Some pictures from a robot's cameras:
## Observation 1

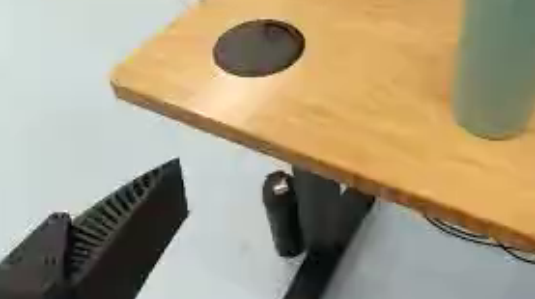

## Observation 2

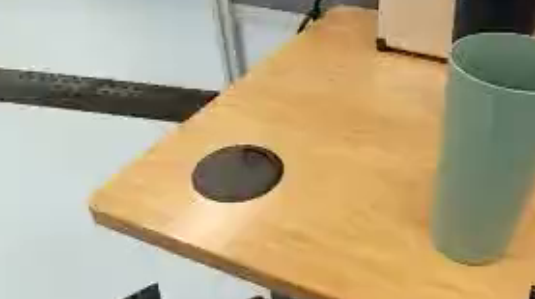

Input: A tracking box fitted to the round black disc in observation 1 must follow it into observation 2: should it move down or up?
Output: Down
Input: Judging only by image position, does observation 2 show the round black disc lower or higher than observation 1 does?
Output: Lower
